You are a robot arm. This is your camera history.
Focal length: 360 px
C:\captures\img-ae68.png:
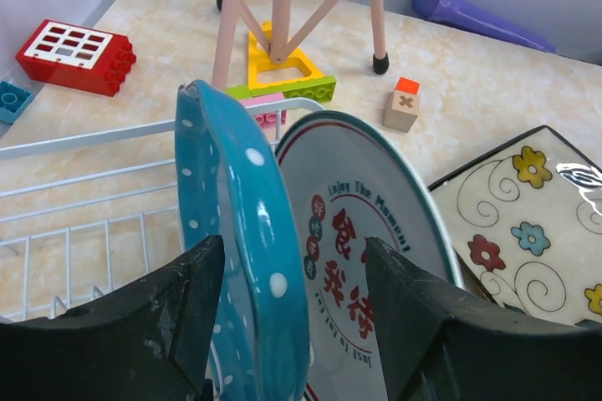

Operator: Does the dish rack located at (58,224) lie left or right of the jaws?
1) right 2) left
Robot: 2)
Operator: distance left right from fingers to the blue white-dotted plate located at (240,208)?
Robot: 1.6 centimeters to the left.
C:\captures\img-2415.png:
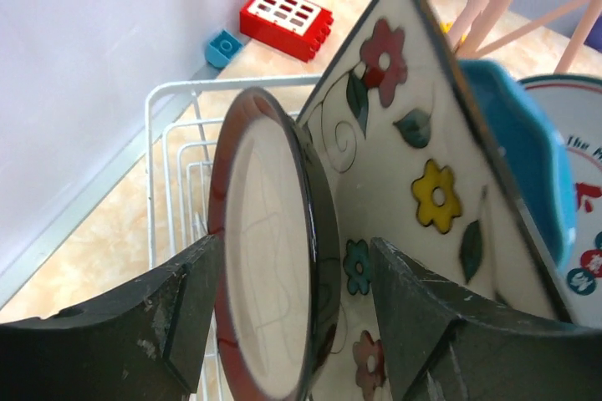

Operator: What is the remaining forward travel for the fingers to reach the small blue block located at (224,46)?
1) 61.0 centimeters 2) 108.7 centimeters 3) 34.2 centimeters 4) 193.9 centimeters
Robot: 3)
